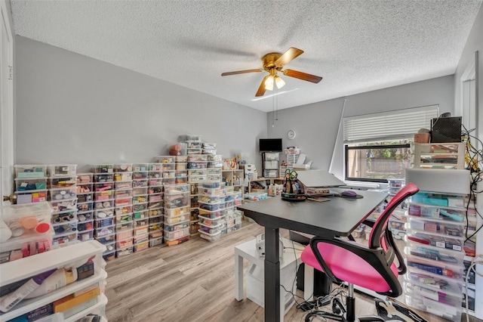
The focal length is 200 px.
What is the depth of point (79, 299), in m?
0.890
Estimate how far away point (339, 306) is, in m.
1.693
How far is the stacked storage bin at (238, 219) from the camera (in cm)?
376.0
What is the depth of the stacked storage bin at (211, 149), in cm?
378.3
